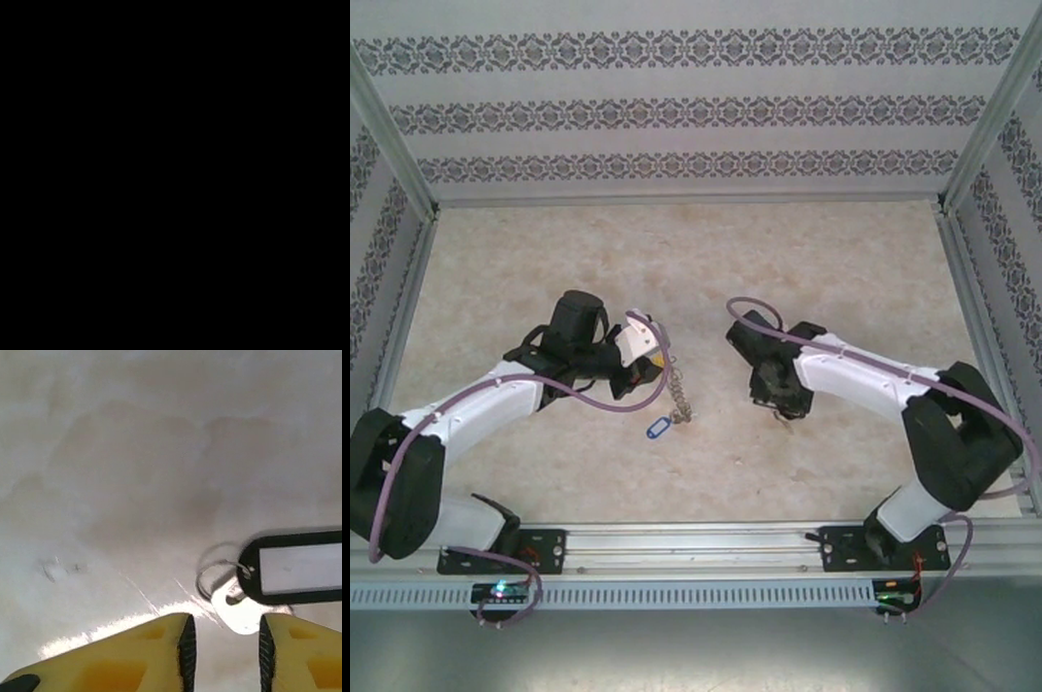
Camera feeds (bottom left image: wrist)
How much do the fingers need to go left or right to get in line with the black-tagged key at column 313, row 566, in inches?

1.1 in to the right or so.

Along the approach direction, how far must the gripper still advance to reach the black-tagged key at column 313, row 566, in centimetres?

I'd say 3.5 cm.

